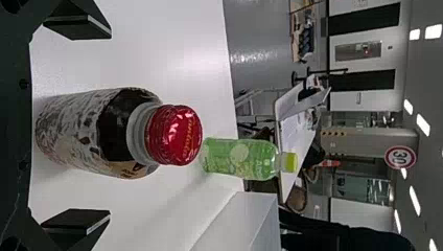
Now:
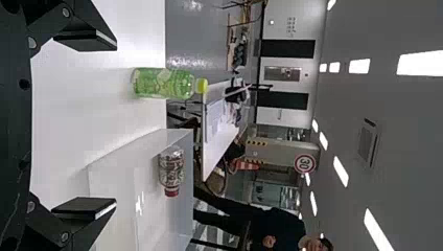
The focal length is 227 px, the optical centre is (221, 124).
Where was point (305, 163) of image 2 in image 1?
[400, 157]
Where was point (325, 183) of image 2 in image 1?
[429, 176]
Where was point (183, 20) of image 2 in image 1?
[241, 20]
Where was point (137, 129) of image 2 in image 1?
[212, 209]
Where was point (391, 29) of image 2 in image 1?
out of view
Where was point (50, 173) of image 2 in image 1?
out of view
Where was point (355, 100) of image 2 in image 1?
out of view
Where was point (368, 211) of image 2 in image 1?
out of view
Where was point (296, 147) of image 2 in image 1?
[384, 136]
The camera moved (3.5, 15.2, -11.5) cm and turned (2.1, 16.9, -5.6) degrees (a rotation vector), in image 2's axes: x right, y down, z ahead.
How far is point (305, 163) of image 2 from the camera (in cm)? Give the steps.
Match in image 1: (400, 157)
Lens distortion: small
Corrected for the turn = (400, 157) rotated by (-2.1, -16.9, 5.6) degrees = (307, 172)
Shift in y = 172 - 163 = 9 px, too small to triangulate
Estimated depth ≈ 493.6 cm
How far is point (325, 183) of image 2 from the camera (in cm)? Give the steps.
Match in image 1: (429, 176)
Lens distortion: small
Corrected for the turn = (429, 176) rotated by (-2.1, -16.9, 5.6) degrees = (326, 188)
Shift in y = 188 - 183 = 5 px, too small to triangulate
Estimated depth ≈ 629.0 cm
